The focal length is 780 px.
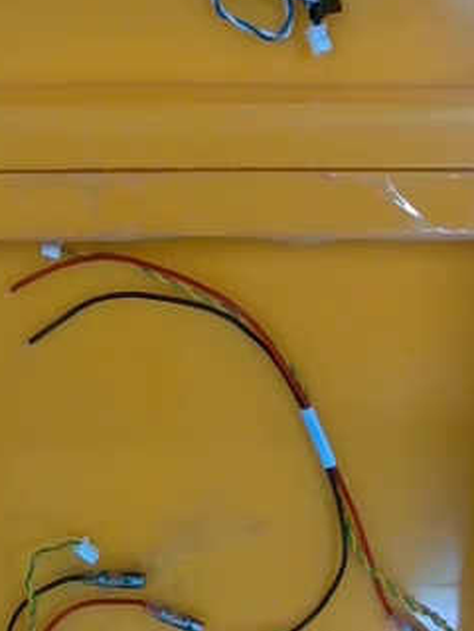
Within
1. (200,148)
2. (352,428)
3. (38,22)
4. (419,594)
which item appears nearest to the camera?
(200,148)

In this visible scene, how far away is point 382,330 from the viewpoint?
0.863ft

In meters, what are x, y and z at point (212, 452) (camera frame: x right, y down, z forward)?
(-0.009, 0.046, 0.267)

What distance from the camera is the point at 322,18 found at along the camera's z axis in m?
0.229

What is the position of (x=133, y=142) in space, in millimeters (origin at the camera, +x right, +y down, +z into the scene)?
(-24, -39, 175)

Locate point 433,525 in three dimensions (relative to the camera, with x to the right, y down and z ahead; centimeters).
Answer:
(6.8, 7.3, 28.5)

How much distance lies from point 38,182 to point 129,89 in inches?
2.76

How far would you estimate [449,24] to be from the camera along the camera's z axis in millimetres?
239

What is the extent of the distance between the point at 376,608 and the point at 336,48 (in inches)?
7.67

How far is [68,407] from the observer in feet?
0.839

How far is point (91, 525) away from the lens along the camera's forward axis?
0.269 metres

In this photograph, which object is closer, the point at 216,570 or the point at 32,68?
the point at 32,68

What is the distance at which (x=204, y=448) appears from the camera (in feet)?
0.873

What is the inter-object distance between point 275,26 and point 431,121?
7.2 cm

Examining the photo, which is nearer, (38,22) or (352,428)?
(38,22)

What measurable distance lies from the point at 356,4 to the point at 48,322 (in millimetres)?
136

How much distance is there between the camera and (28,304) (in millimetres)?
245

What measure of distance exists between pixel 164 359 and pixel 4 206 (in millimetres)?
95

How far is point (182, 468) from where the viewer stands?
267mm

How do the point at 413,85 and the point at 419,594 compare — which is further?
the point at 419,594

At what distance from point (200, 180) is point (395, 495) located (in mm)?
151

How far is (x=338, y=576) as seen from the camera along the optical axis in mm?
284

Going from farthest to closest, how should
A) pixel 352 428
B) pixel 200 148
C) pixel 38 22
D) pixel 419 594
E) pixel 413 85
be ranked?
pixel 419 594
pixel 352 428
pixel 413 85
pixel 38 22
pixel 200 148
